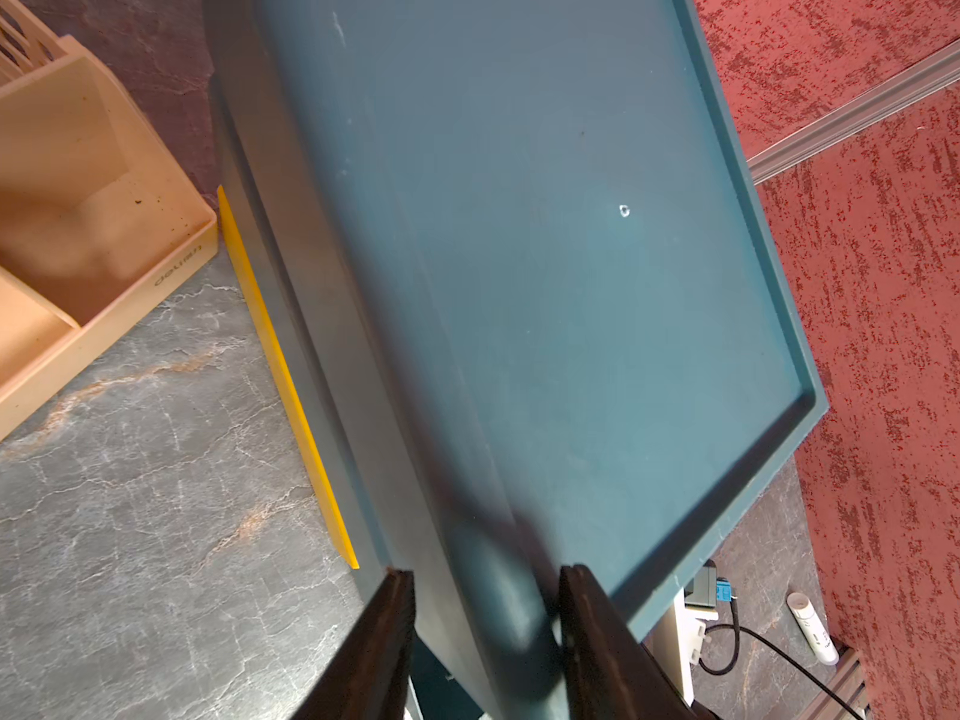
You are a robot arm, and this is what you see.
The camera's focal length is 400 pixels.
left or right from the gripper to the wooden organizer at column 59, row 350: left
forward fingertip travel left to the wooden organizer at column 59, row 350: 10.5 centimetres
